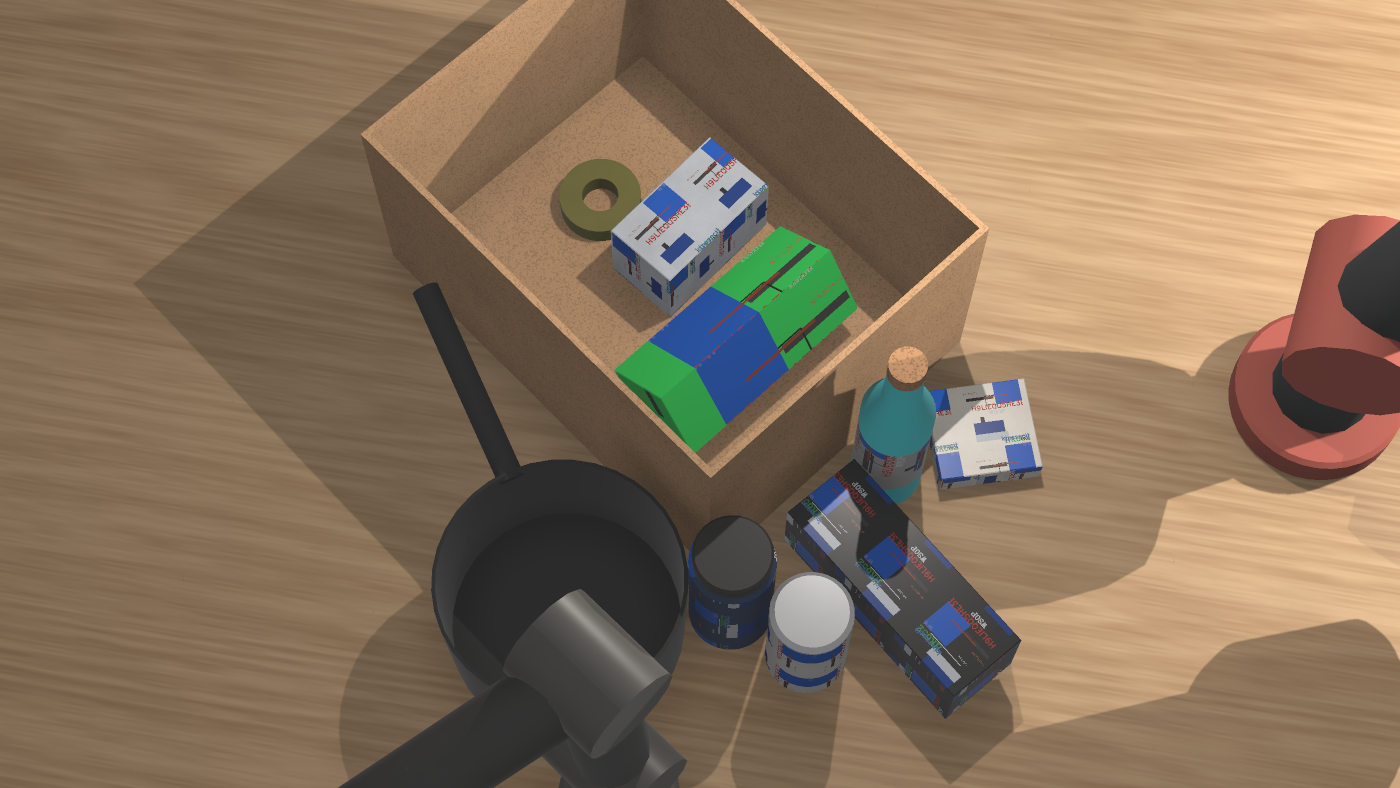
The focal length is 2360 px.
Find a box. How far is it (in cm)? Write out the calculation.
Pixel: (901, 588)
Endpoints: (814, 491), (987, 683)
Span in the image = √((987 − 814)² + (683 − 491)²) = 258 px
Actual span ≈ 20.7 cm
Distance = focal length × actual span ÷ span in the image = 2360 × 20.7 ÷ 258 = 189.3 cm
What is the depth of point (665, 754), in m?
1.715
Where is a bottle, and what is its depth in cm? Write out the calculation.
Pixel: (896, 425)
Endpoints: (859, 414), (931, 432)
Span in the image = √((931 − 859)² + (432 − 414)²) = 74 px
Actual span ≈ 5.8 cm
Distance = focal length × actual span ÷ span in the image = 2360 × 5.8 ÷ 74 = 185.0 cm
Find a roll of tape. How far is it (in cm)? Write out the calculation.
Pixel: (589, 182)
Endpoints: (571, 228), (622, 164)
Span in the image = √((622 − 571)² + (228 − 164)²) = 82 px
Actual span ≈ 7.5 cm
Distance = focal length × actual span ÷ span in the image = 2360 × 7.5 ÷ 82 = 215.9 cm
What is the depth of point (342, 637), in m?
1.932
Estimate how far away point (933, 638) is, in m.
1.861
